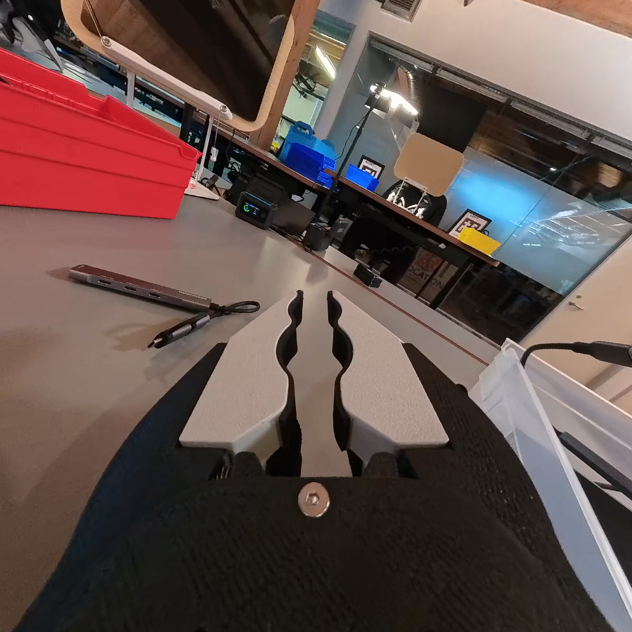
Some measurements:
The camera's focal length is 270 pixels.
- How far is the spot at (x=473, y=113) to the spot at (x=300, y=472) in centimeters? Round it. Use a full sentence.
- In the real scene, the spot at (x=473, y=113) and the spot at (x=300, y=472) are separated by 173 cm, point to point.
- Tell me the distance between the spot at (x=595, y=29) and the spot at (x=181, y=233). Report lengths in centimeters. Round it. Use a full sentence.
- The spot at (x=595, y=29) and the spot at (x=181, y=233) are 443 cm apart.
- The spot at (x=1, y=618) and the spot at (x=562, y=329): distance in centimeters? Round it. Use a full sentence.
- Measured in 3D, the distance from the spot at (x=1, y=618) to the spot at (x=562, y=329) is 456 cm.
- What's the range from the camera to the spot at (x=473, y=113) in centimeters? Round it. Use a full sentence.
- The estimated depth of the spot at (x=473, y=113) from the camera is 128 cm.
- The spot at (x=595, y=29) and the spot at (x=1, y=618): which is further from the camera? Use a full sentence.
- In this photo, of the spot at (x=595, y=29) and the spot at (x=1, y=618), the more distant one is the spot at (x=595, y=29).
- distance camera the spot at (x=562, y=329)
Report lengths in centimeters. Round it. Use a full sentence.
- The photo places the spot at (x=562, y=329) at a depth of 333 cm.
